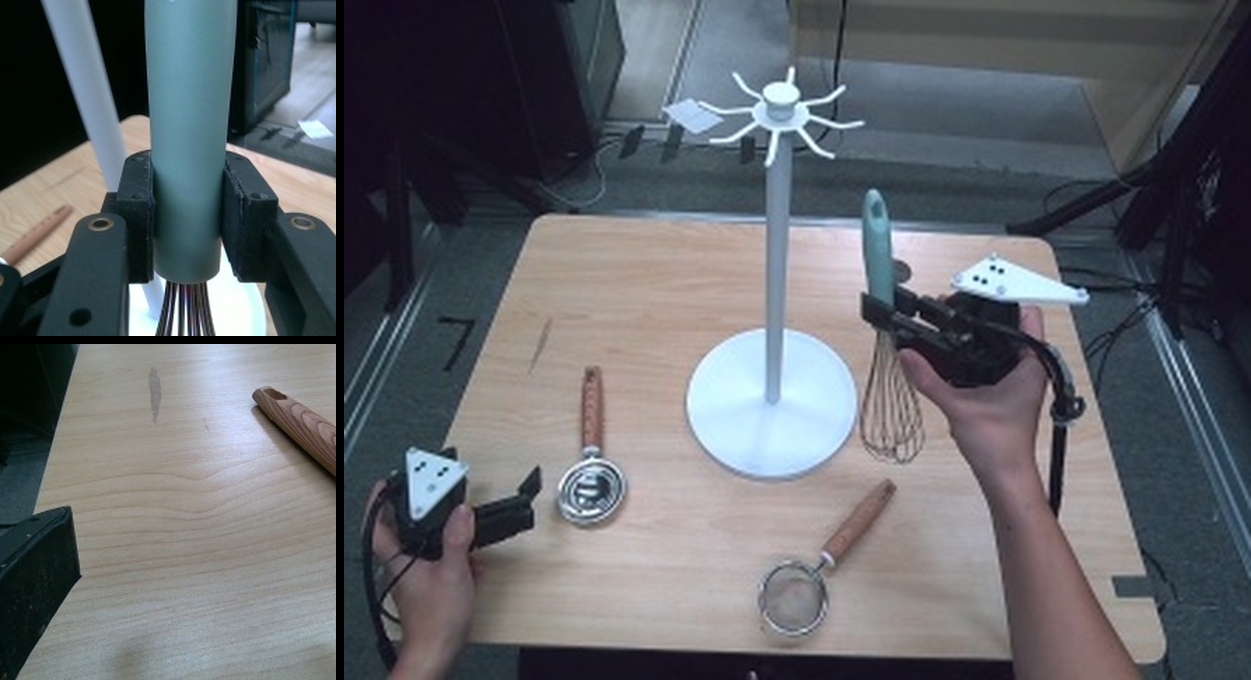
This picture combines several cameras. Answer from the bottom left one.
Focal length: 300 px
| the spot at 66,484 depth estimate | 18.4 centimetres. |
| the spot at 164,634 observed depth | 11.8 centimetres. |
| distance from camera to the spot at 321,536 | 13.7 centimetres. |
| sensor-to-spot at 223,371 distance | 25.9 centimetres. |
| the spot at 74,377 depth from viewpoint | 28.2 centimetres. |
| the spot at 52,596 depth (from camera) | 7.8 centimetres. |
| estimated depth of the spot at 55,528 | 7.9 centimetres. |
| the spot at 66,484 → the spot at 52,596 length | 11.6 centimetres. |
